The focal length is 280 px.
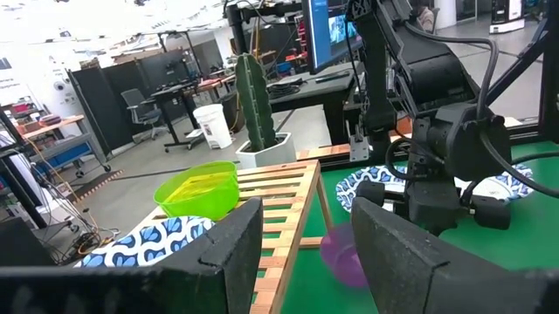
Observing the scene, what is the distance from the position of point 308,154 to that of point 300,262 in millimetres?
453

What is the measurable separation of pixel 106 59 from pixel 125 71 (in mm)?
346

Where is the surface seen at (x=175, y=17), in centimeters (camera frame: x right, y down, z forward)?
(-190.3, -253.4, 499.9)

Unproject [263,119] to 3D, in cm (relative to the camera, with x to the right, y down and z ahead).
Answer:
(-4.4, -9.5, 67.3)

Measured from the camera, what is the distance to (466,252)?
0.212 feet

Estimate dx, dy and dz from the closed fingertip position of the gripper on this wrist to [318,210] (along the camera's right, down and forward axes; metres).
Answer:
(0.070, 0.093, 0.515)

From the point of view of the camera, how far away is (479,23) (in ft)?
15.971

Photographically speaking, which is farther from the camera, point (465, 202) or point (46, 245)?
point (46, 245)

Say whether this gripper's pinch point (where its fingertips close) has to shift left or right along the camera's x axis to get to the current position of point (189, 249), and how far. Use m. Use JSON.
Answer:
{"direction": "left", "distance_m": 0.032}

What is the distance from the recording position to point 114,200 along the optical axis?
342.1cm

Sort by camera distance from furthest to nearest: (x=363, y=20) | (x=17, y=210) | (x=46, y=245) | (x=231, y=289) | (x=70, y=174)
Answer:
1. (x=70, y=174)
2. (x=17, y=210)
3. (x=46, y=245)
4. (x=363, y=20)
5. (x=231, y=289)

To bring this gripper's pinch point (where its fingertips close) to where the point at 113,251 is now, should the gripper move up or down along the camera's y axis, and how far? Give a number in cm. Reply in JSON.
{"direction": "down", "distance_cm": 7.4}

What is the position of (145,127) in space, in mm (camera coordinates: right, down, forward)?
(-2697, -637, 5562)

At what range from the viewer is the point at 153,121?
5453 millimetres

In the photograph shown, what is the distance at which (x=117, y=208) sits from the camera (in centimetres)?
318.1

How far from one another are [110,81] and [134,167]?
188.5 cm

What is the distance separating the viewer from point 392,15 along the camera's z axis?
0.434 m

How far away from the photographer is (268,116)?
2.240ft

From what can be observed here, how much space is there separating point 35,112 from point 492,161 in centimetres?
560.3

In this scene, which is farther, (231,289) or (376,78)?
(376,78)

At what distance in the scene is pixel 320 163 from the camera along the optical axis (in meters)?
0.816

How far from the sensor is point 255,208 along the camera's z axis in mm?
94

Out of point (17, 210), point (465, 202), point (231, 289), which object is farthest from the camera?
point (17, 210)

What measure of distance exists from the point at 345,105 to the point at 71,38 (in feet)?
18.120

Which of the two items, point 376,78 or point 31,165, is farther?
point 31,165

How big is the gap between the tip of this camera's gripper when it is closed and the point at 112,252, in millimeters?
263

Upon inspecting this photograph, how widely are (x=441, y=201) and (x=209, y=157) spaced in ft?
12.416
